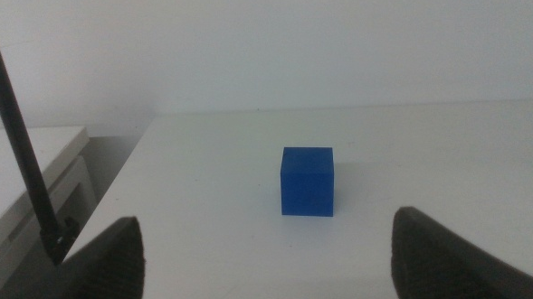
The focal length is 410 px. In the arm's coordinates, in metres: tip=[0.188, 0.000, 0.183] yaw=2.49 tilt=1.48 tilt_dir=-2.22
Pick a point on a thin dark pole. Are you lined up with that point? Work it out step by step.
Thin dark pole: pixel (18, 129)
Spot straight below the gripper: below the picture
Error right in the picture ≈ -0.248 m
Error up in the picture ≈ 0.285 m
Picture right, in the arm's axes = (cos(yaw), sin(yaw)) = (cos(2.49), sin(2.49)) = (-0.795, 0.606)
Picture up, in the arm's axes = (-sin(yaw), cos(yaw)) = (-0.606, -0.795)
Move = error right · picture right + error up · picture up = -0.248 · (-0.795, 0.606) + 0.285 · (-0.606, -0.795) = (0.024, -0.377) m
New position = tip + move = (0.188, 0.000) + (0.024, -0.377) = (0.212, -0.377) m
Distance to move = √(0.024² + (-0.377)²) = 0.378 m
Lined up (within 0.02 m)? 0.378 ≥ 0.02, so no
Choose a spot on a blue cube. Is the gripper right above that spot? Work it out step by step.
Blue cube: pixel (308, 182)
Spot straight below the gripper: below the picture
Error right in the picture ≈ 0.039 m
Error up in the picture ≈ 0.237 m
Picture right, in the arm's axes = (cos(yaw), sin(yaw)) = (cos(2.49), sin(2.49)) = (-0.795, 0.606)
Picture up, in the arm's axes = (-sin(yaw), cos(yaw)) = (-0.606, -0.795)
Move = error right · picture right + error up · picture up = 0.039 · (-0.795, 0.606) + 0.237 · (-0.606, -0.795) = (-0.175, -0.165) m
New position = tip + move = (0.188, 0.000) + (-0.175, -0.165) = (0.013, -0.165) m
Distance to move = √((-0.175)² + (-0.165)²) = 0.241 m
Lined up (within 0.02 m)? 0.241 ≥ 0.02, so no
